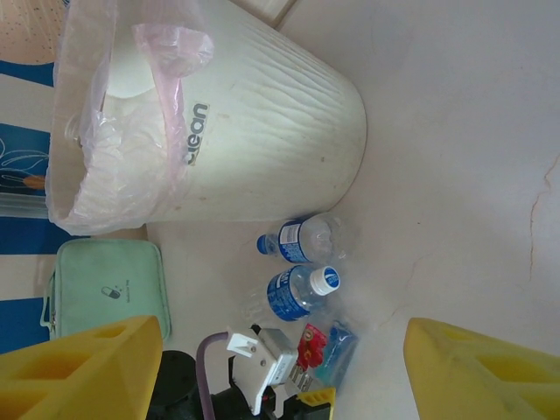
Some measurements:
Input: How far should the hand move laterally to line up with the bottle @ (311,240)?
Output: Right: 3 cm.
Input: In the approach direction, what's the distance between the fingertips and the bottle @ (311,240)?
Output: 27 cm.
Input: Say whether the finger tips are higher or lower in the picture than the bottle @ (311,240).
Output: Lower.
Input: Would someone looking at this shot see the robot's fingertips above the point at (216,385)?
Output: Yes.
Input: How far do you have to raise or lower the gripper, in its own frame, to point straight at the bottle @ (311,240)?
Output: Down: 14 cm.
